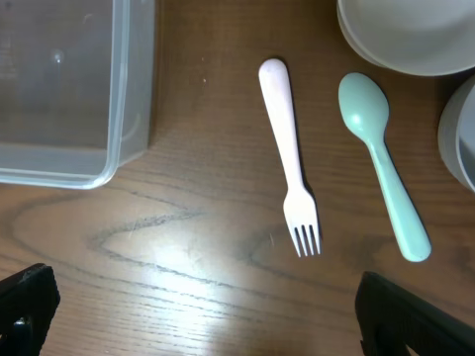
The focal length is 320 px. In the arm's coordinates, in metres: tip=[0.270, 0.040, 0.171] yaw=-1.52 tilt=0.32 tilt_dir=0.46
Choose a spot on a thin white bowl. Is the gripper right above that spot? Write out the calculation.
Thin white bowl: at (424, 38)
Where the gripper would land: (231, 189)
Offset right in the image ≈ 0.142 m
Offset up in the image ≈ 0.119 m
Image right, in the arm's axes = (cos(yaw), sin(yaw)) = (cos(-1.52), sin(-1.52)) = (0.051, -0.999)
Image up, in the arm's axes = (-sin(yaw), cos(yaw)) = (0.999, 0.051)
Move = offset right × image right + offset up × image up = 0.142 × (0.051, -0.999) + 0.119 × (0.999, 0.051) = (0.126, -0.136) m
New position = tip + move = (0.270, 0.040) + (0.126, -0.136) = (0.396, -0.096) m
Length of the move = √(0.126² + (-0.136)²) = 0.185 m
Lined up (within 0.02 m)? 0.185 ≥ 0.02, so no
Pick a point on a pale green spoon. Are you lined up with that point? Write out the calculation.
Pale green spoon: at (364, 104)
Where the gripper would land: (231, 189)
Offset right in the image ≈ 0.101 m
Offset up in the image ≈ 0.070 m
Image right, in the arm's axes = (cos(yaw), sin(yaw)) = (cos(-1.52), sin(-1.52)) = (0.051, -0.999)
Image up, in the arm's axes = (-sin(yaw), cos(yaw)) = (0.999, 0.051)
Move = offset right × image right + offset up × image up = 0.101 × (0.051, -0.999) + 0.070 × (0.999, 0.051) = (0.075, -0.097) m
New position = tip + move = (0.270, 0.040) + (0.075, -0.097) = (0.345, -0.057) m
Length of the move = √(0.075² + (-0.097)²) = 0.123 m
Lined up (within 0.02 m)? 0.123 ≥ 0.02, so no
